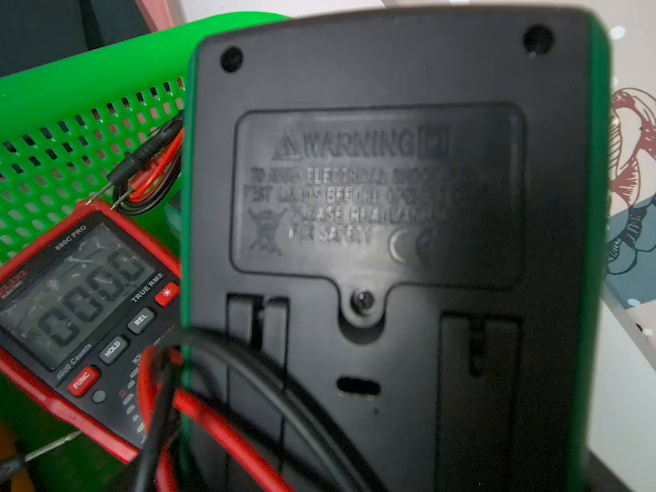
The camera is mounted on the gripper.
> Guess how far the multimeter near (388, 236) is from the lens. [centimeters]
6.4cm
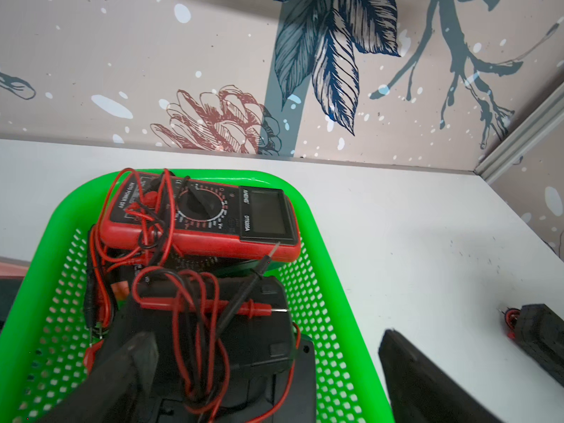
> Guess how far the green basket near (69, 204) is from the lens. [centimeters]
22.2cm
